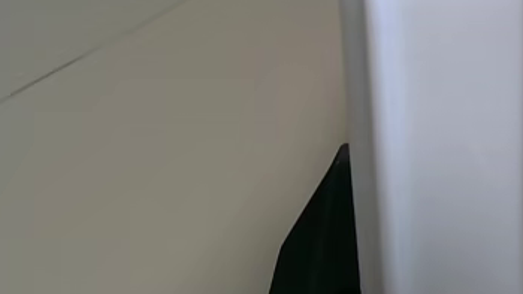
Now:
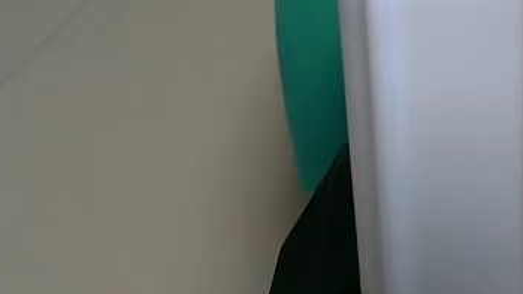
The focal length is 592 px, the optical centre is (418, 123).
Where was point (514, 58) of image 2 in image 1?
moved
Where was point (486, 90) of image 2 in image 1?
moved
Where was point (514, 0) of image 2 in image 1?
moved
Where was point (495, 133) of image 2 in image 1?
moved
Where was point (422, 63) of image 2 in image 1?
moved
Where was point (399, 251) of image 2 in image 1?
moved
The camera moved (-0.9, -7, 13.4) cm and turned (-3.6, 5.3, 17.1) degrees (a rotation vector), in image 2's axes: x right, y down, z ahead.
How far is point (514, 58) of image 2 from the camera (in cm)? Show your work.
Match in image 1: it moved, so can't triangulate
Depth by eye ≈ 6.4 cm
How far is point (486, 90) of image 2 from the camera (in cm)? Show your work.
Match in image 1: it moved, so can't triangulate
Depth by eye ≈ 6.5 cm
